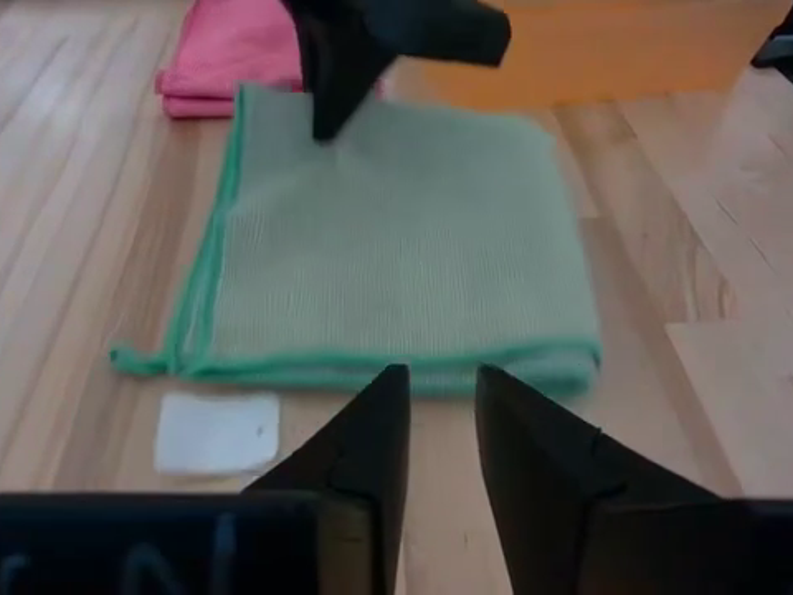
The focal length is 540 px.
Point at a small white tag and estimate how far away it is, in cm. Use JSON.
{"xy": [217, 435], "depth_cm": 22.2}
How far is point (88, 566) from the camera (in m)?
0.035
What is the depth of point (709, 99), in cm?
39.1
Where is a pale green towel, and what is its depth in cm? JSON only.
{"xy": [392, 247], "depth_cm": 27.3}
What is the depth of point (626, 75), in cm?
38.0
